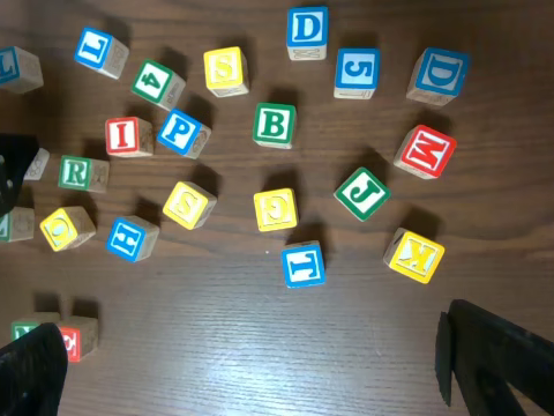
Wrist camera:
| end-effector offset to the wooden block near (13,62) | 8.3 inches to the left, 1.9 inches up, 11.3 inches forward |
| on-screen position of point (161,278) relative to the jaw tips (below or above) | above |
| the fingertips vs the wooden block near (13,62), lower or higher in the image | lower |
